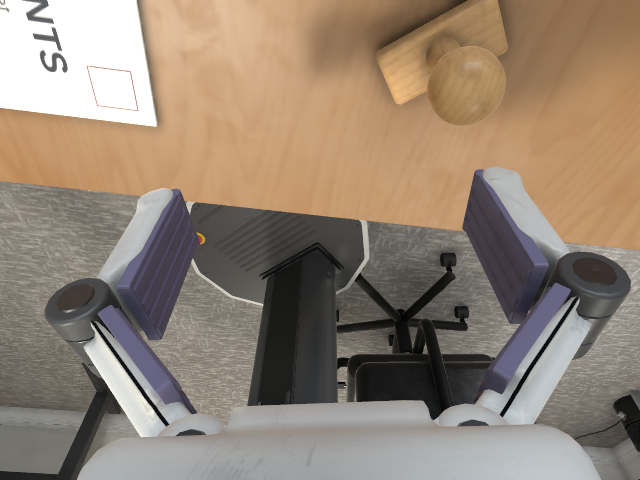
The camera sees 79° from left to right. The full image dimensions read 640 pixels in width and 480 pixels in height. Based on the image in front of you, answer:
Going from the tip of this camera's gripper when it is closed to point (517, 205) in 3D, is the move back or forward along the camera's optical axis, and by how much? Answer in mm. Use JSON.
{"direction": "back", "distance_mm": 28}

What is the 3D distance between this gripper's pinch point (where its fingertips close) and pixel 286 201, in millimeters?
154

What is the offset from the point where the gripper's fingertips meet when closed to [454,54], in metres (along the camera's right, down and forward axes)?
(0.053, -0.065, 0.024)

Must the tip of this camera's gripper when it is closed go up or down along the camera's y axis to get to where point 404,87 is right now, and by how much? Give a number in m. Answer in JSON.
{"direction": "up", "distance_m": 0.072}

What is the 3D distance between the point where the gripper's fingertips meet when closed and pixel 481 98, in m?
0.080

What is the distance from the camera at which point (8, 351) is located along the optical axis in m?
2.019

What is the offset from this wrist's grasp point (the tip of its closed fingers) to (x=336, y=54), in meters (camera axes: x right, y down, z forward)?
(0.007, -0.093, 0.082)

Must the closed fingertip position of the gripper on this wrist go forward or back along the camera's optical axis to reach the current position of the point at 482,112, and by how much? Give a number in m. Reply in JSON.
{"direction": "forward", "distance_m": 0.027}

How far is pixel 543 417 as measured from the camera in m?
2.433

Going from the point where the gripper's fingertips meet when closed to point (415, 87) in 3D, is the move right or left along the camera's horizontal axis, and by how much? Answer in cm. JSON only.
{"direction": "right", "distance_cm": 5.0}

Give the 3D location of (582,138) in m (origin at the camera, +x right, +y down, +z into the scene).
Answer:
(0.169, -0.065, 0.250)

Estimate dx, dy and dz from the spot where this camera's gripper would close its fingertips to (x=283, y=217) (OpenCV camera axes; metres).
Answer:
(-0.103, -0.050, 0.934)

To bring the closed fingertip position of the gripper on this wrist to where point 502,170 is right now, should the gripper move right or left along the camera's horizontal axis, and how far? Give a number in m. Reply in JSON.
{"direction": "right", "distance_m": 0.055}

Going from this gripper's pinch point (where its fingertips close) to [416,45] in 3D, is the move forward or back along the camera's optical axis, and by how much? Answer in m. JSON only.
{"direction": "forward", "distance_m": 0.063}

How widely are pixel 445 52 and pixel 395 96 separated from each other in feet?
0.122

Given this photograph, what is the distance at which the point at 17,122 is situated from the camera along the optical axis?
24.8 centimetres

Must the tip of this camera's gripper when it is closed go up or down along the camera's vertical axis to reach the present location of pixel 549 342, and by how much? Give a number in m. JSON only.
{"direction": "down", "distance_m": 0.032}

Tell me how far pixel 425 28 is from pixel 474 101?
0.067 meters

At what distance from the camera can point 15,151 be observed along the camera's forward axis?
26.2cm
